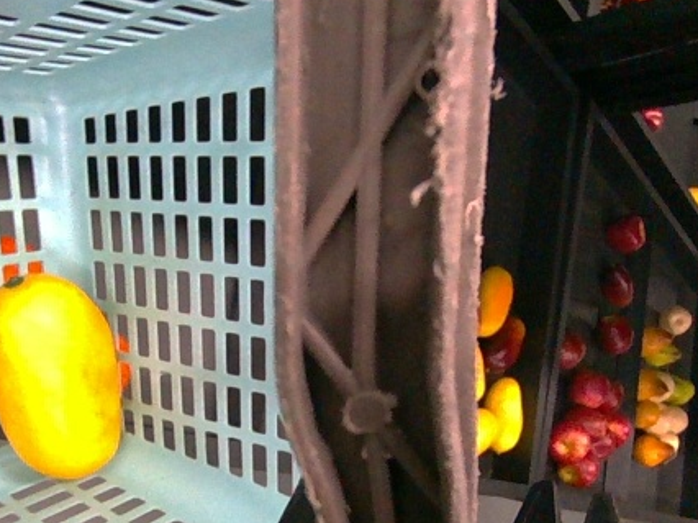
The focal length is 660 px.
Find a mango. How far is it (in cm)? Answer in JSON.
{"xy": [49, 376], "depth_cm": 29.9}
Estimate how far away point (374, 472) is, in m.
0.070
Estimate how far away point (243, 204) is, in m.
0.281
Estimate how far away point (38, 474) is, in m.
0.339
